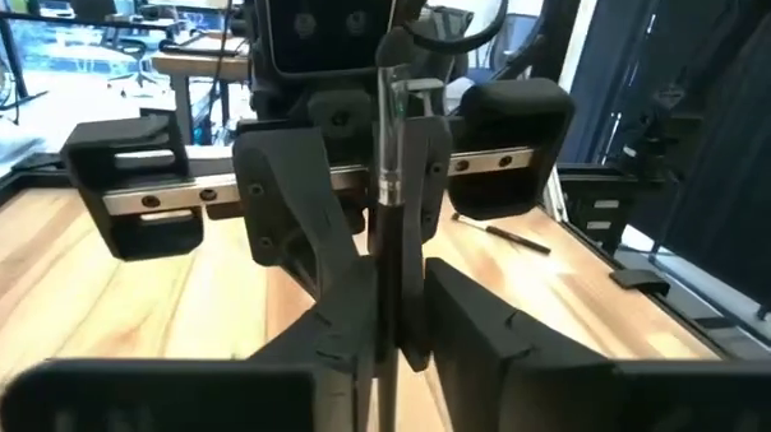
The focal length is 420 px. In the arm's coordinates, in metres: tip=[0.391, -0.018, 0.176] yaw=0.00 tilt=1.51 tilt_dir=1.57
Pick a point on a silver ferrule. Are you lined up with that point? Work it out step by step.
Silver ferrule: pixel (392, 75)
Going straight down, the gripper lands at: (403, 278)
Gap right in the picture ≈ -0.005 m
Gap up in the picture ≈ 0.008 m
Picture right, in the arm's axes = (cos(yaw), sin(yaw)) = (cos(0.00), sin(0.00)) = (1.000, 0.000)
Picture up, in the arm's axes = (-sin(yaw), cos(yaw)) = (0.000, 1.000)
Move = gap right · picture right + gap up · picture up = -0.005 · (1.000, 0.000) + 0.008 · (0.000, 1.000) = (-0.005, 0.008) m
Goal = tip + move = (0.391, -0.018) + (-0.005, 0.008) = (0.386, -0.010) m
Distance to move = √((-0.005)² + 0.008²) = 0.009 m
Lined up (within 0.02 m)? 0.009 < 0.02, so yes
